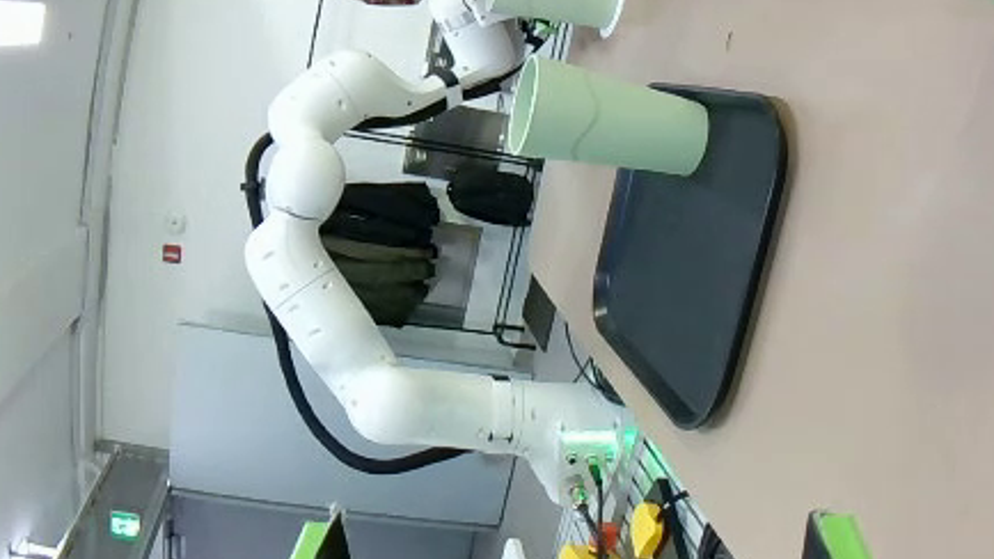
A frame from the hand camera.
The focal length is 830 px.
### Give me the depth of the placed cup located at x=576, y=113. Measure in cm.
65 cm.

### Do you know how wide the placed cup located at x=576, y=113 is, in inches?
3 in.

